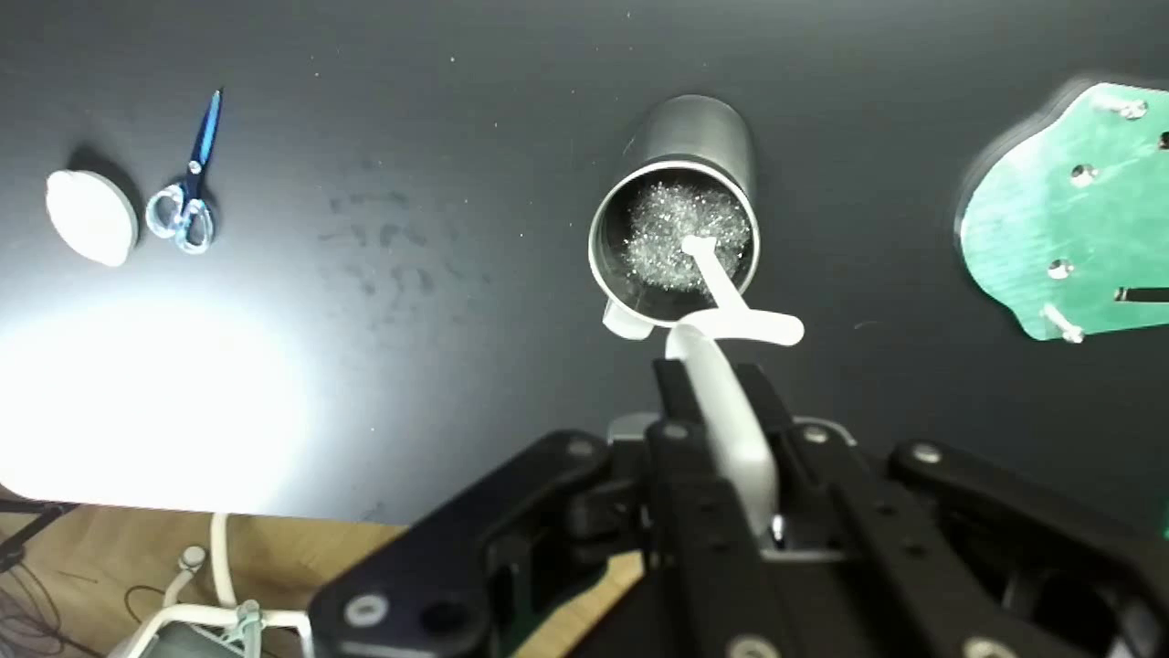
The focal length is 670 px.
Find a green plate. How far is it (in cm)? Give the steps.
Position in the image: (1065, 213)
Endpoints: (1063, 92), (1063, 337)
Size in pixels = 337 − 92 = 245 px
True size ≈ 18.3 cm
Depth = focal length × true size ÷ size in pixels = 670 × 18.3 ÷ 245 = 50.0 cm
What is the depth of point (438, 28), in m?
0.530
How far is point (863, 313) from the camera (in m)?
0.568
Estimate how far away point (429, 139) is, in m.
0.569
